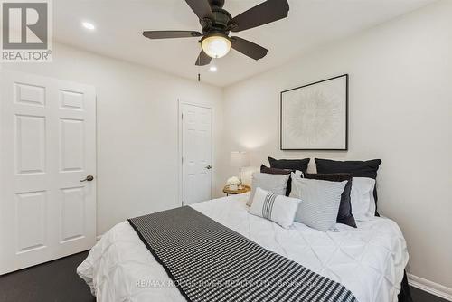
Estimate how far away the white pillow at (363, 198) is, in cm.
180.3
